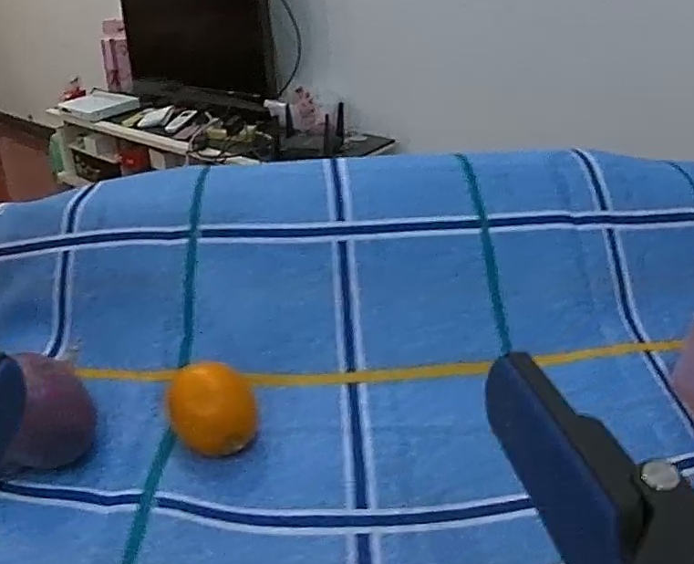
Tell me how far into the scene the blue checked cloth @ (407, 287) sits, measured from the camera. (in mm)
It's 284 mm away.
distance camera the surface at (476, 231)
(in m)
Somewhere near 0.298 m.
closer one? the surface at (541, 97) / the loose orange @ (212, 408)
Should be the loose orange @ (212, 408).
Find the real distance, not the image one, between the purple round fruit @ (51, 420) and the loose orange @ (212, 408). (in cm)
Roughly 6.3 cm in a straight line.
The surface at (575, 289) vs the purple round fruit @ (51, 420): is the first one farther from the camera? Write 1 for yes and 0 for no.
1
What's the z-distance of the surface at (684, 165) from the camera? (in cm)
32.8 cm from the camera.
